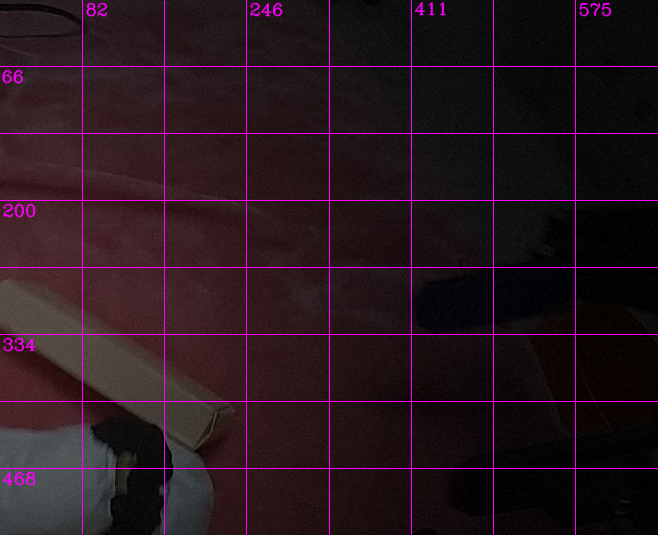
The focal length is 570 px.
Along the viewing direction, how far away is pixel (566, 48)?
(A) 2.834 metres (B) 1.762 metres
(B) 1.762 metres
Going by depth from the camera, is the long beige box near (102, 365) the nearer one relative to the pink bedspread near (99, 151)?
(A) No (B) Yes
(B) Yes
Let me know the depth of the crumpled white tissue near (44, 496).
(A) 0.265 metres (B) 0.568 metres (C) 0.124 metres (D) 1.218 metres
(C) 0.124 metres
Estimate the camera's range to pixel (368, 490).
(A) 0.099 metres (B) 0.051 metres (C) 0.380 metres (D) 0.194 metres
(D) 0.194 metres
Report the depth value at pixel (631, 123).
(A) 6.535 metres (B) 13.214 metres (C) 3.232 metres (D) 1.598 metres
(D) 1.598 metres
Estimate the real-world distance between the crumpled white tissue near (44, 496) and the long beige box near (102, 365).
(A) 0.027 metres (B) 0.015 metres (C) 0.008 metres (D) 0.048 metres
(D) 0.048 metres
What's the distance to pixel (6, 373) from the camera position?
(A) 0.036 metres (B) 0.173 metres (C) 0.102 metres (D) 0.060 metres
(B) 0.173 metres
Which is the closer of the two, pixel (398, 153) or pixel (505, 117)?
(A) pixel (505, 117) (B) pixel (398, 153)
(B) pixel (398, 153)
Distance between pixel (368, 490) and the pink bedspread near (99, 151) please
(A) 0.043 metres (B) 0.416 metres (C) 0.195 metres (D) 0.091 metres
(C) 0.195 metres
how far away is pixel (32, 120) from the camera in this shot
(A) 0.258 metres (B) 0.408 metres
(A) 0.258 metres
